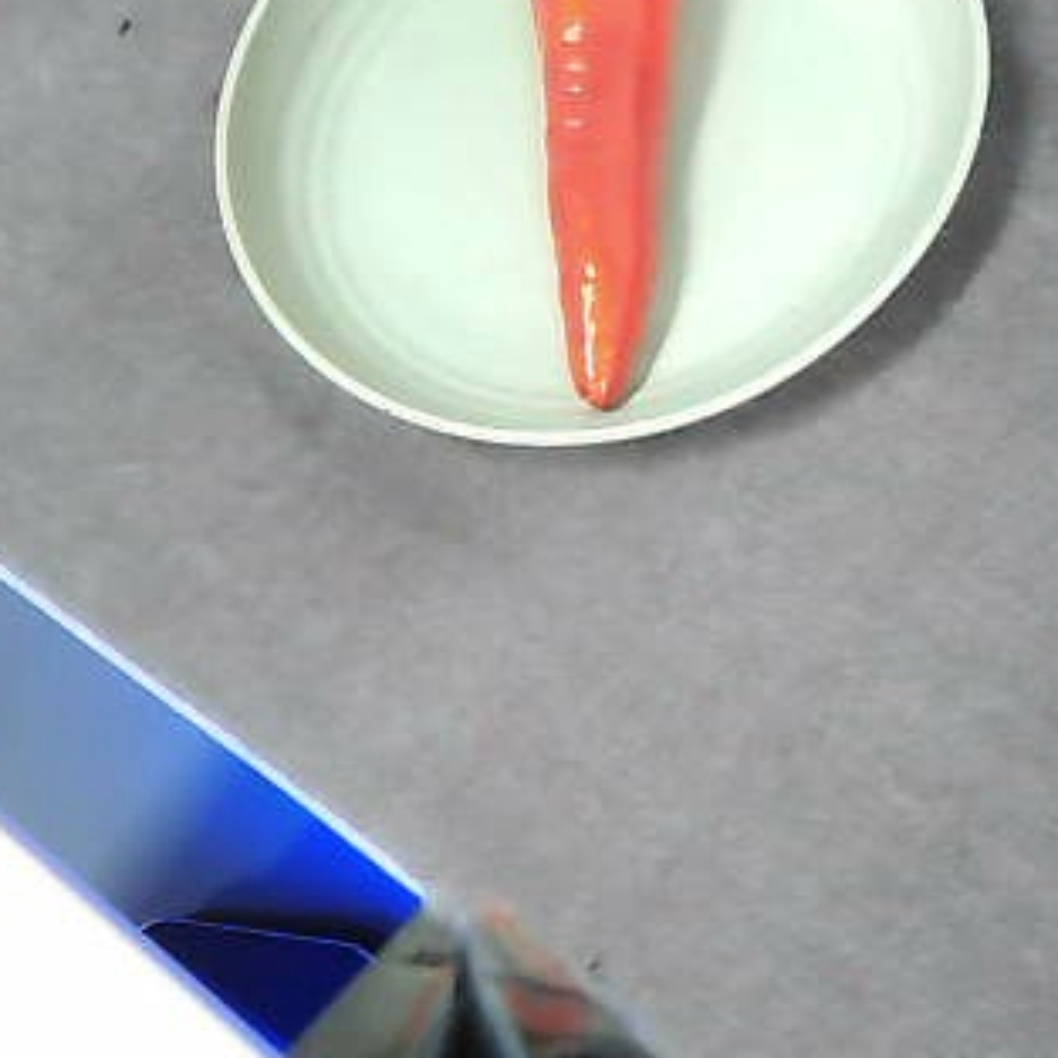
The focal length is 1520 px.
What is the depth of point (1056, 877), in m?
0.334
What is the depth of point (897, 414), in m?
0.375
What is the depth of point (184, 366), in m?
0.422
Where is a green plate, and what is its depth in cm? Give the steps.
Position in the image: (850, 109)
Edges: (218, 173), (980, 121)
Size in the image = √((980 − 218)² + (173 − 121)²) = 764 px
True size ≈ 19.5 cm
Depth = focal length × true size / size in the image = 1520 × 19.5 / 764 = 38.8 cm
